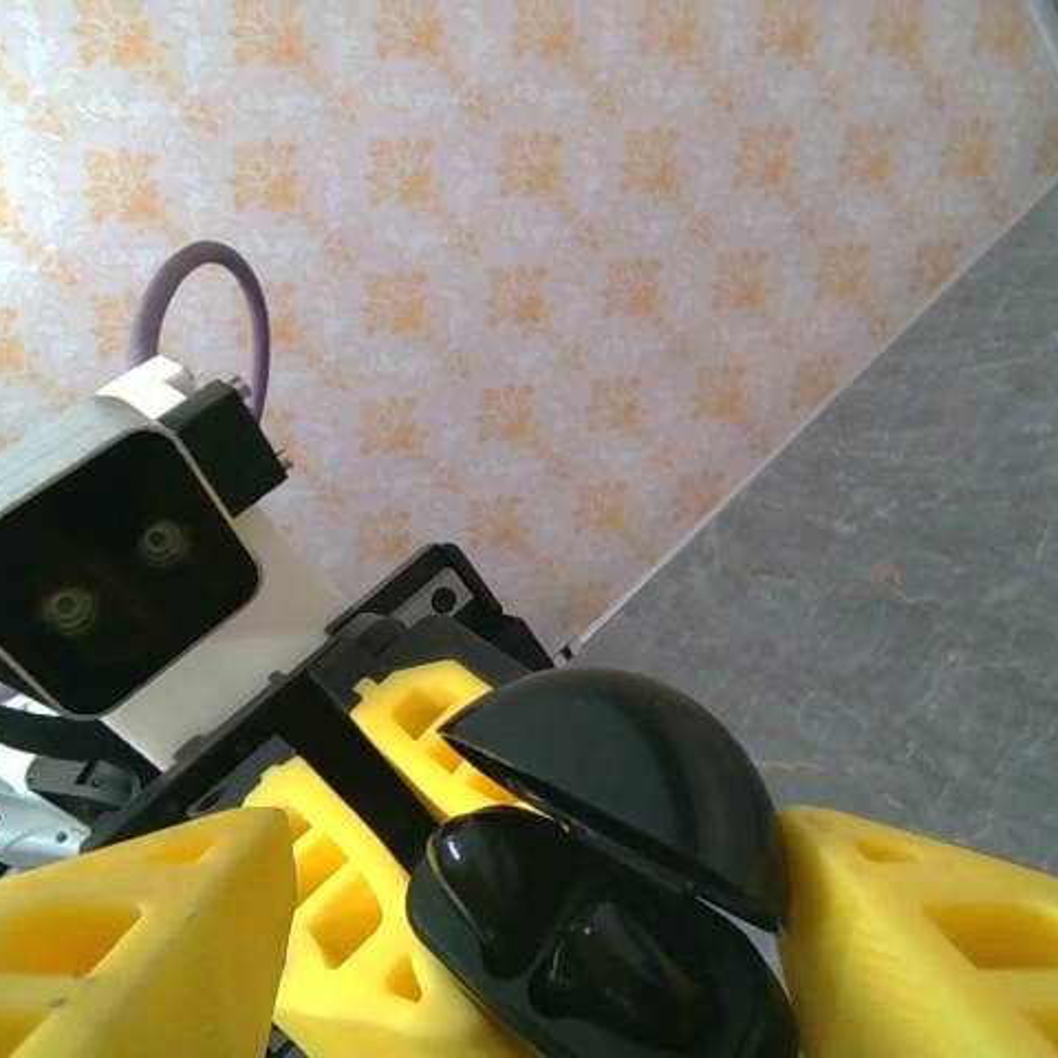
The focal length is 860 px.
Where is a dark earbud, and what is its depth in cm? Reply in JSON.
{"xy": [622, 970], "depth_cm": 8.7}
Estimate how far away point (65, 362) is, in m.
0.605
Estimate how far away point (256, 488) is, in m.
0.166
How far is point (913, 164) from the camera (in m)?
0.708
